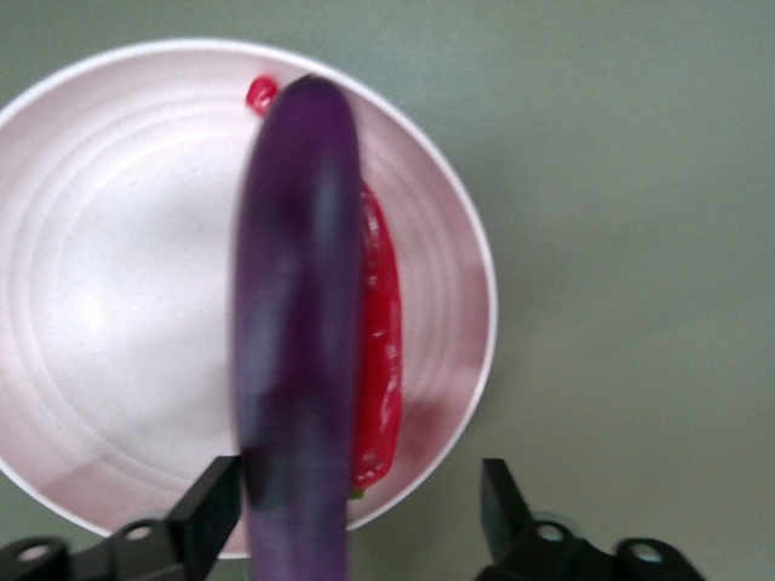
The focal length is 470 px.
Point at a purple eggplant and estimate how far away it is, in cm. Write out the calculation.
Location: (298, 326)
Endpoints: (231, 326), (359, 330)
Size in pixels = sqrt((359 - 231)^2 + (330 - 326)^2) = 128 px
Actual size ≈ 3.9 cm
Depth = focal length * actual size / size in pixels = 470 * 3.9 / 128 = 14.3 cm
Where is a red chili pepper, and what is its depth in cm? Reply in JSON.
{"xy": [379, 351], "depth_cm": 17.7}
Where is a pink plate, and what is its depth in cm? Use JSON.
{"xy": [108, 303], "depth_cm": 17.9}
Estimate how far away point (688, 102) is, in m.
0.203
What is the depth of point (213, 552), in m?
0.131
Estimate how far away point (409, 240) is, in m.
0.190
